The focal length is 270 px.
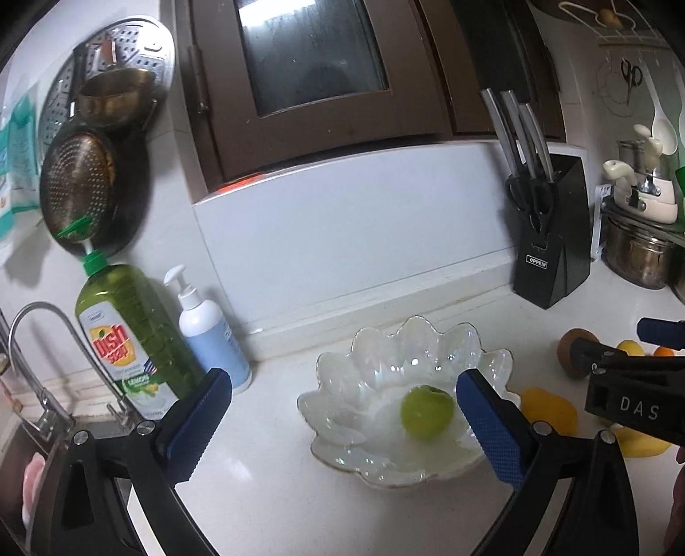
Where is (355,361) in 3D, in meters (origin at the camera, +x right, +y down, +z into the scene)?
(0.014, 0.091, 0.289)

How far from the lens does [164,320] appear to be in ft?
0.966

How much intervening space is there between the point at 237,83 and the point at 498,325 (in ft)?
1.692

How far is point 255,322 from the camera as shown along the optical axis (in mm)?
384

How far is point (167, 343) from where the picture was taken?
28.0 centimetres

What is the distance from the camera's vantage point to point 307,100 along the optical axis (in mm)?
328

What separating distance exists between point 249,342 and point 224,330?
78mm

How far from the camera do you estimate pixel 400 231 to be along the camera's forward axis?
374 mm

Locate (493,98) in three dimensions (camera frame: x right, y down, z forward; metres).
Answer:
(0.192, -0.234, 0.254)

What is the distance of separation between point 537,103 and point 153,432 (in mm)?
728

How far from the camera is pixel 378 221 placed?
36.2cm

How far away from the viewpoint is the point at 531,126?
226 mm

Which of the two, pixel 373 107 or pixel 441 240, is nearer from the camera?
pixel 373 107

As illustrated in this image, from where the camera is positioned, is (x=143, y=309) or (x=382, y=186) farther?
(x=382, y=186)

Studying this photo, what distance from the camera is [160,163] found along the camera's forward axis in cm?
27.1

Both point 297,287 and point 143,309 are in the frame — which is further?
point 297,287

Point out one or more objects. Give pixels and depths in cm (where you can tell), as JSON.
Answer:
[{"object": "pump bottle", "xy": [209, 334], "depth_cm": 28.9}, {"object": "green apple", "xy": [425, 411], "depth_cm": 19.9}, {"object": "scalloped glass bowl", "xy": [391, 342]}, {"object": "green dish soap bottle", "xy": [125, 334], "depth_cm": 23.2}, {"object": "faucet", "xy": [54, 411]}]

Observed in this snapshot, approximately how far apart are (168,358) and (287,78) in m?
0.410
